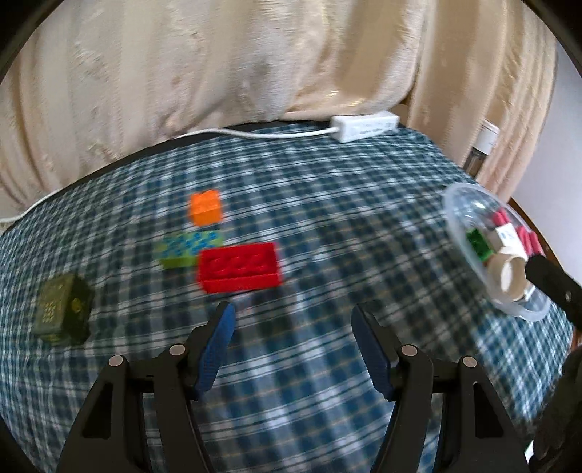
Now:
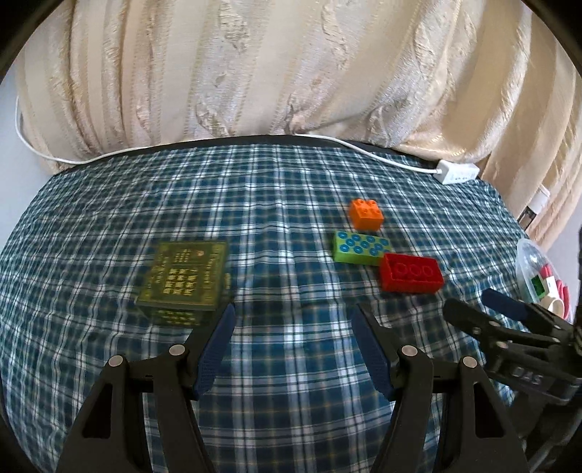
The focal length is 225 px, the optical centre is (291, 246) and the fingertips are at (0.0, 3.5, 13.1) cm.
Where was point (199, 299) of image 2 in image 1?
[55, 324]
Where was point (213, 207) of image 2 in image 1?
[89, 238]
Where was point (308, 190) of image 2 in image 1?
[163, 196]
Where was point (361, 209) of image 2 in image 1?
[195, 204]
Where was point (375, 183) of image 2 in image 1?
[241, 166]
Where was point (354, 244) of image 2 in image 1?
[177, 247]
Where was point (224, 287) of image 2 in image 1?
[72, 311]
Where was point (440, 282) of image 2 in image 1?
[277, 272]
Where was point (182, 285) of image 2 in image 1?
[49, 314]
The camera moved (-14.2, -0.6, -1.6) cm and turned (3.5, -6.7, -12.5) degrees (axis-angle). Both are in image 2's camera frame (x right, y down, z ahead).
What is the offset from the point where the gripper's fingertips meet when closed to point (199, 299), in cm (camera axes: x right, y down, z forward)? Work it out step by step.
Match in image 1: (55, 324)
Lens distortion: too large to triangulate
Depth by eye: about 13.6 cm
Right of the camera: about -6.0 cm
Down from the camera: about 3.5 cm
From the fingertips = (right, down, depth) - fingertips = (-6.0, 3.5, 13.6) - (0.0, 3.5, 13.1) = (-6.0, 0.0, 0.5) cm
If I closed now, would that point be between the fingertips? no
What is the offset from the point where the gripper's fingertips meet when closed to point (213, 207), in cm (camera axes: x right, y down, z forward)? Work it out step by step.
Match in image 1: (89, 238)
Lens distortion: too large to triangulate
Depth by eye: about 25.0 cm
Right of the camera: about -9.2 cm
Down from the camera: about -4.5 cm
From the fingertips = (right, down, depth) - fingertips = (-9.2, -4.5, 25.0) - (0.0, 3.5, 13.1) = (-9.2, -8.0, 11.9) cm
If I closed now, would that point be between the fingertips? no
